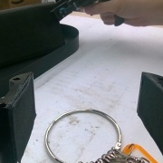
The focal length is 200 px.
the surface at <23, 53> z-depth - 38.4 cm
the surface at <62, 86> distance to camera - 30.9 cm
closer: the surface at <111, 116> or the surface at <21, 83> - The surface at <21, 83>
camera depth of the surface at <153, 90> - 9.6 cm
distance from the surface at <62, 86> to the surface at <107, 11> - 18.2 cm
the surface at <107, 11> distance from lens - 38.8 cm
